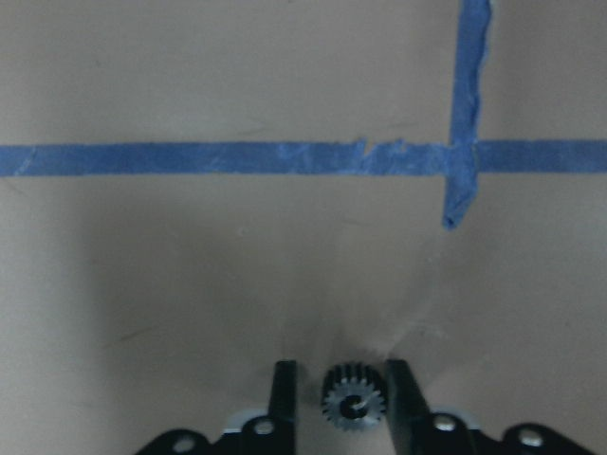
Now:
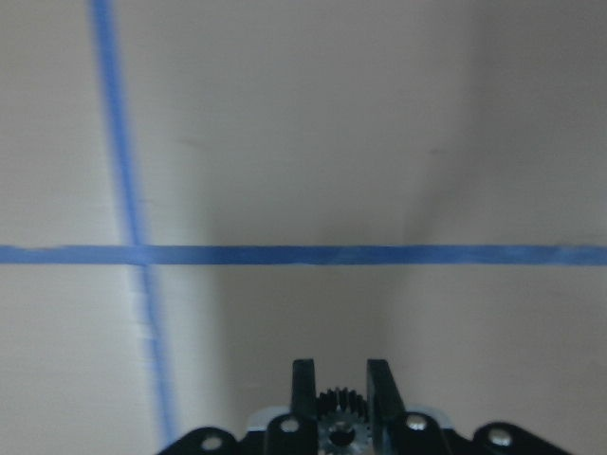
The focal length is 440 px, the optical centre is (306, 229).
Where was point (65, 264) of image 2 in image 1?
out of view
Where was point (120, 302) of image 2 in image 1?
out of view
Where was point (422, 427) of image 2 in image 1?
on the gripper
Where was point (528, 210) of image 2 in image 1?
[320, 84]
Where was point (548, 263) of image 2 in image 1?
[361, 173]
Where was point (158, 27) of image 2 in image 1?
out of view
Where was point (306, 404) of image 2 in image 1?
on the gripper
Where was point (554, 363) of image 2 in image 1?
[385, 331]
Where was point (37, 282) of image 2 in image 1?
out of view
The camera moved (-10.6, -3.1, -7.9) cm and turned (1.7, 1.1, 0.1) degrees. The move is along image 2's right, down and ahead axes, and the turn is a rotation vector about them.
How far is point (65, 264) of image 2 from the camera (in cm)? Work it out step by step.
Match in image 1: out of view, so can't triangulate
Depth by eye ≈ 22.6 cm
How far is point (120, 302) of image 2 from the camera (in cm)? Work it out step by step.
Match in image 1: out of view, so can't triangulate
Depth by eye ≈ 23.0 cm
